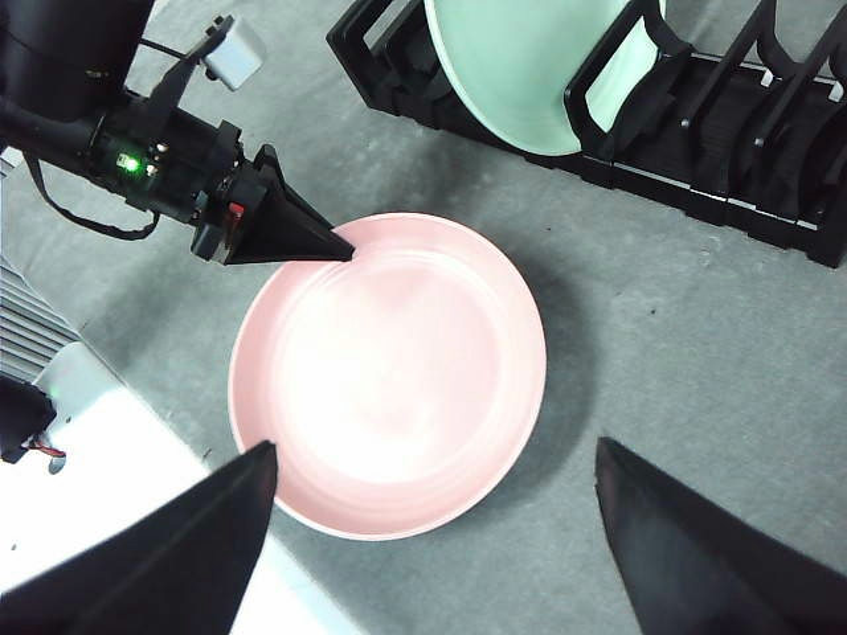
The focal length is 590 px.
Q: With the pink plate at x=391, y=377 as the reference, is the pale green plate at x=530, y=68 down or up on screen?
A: up
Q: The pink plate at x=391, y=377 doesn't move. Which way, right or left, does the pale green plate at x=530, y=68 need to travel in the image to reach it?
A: left
